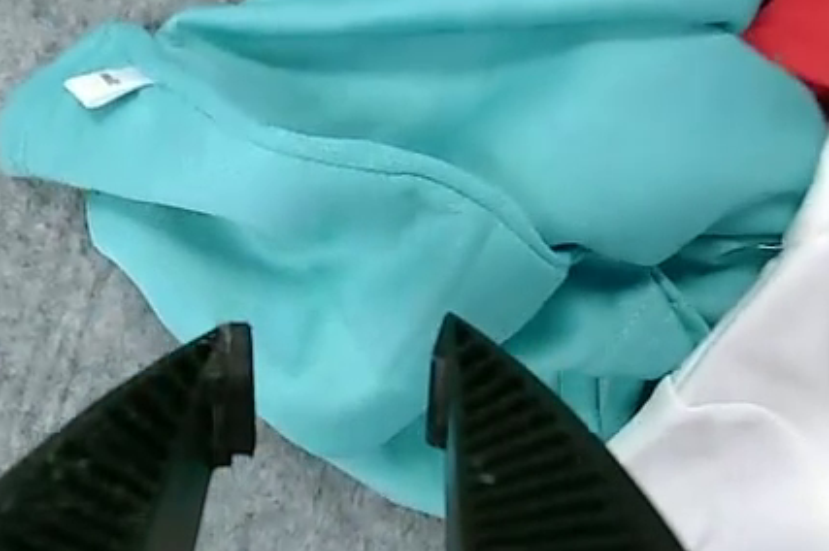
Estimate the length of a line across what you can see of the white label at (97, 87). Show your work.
Actual size ≈ 1.5 cm
Opposite edges: (74, 97), (138, 70)
Size in the image = √((138 - 74)² + (97 - 70)²) = 69 px
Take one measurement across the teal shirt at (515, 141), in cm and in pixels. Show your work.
Actual size ≈ 14.6 cm
Opposite edges: (172, 334), (757, 7)
Size in the image = √((757 - 172)² + (334 - 7)²) = 670 px
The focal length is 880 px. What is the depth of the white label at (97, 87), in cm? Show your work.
Depth = focal length · actual size / size in the image = 880 · 1.5 / 69 = 19.1 cm
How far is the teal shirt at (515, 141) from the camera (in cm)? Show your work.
Depth = focal length · actual size / size in the image = 880 · 14.6 / 670 = 19.2 cm
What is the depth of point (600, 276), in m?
0.20
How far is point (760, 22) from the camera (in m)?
0.20
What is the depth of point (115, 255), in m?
0.21
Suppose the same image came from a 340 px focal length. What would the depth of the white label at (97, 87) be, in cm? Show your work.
Depth = focal length · actual size / size in the image = 340 · 1.5 / 69 = 7.4 cm
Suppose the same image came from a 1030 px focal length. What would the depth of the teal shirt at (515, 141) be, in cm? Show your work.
Depth = focal length · actual size / size in the image = 1030 · 14.6 / 670 = 22.4 cm
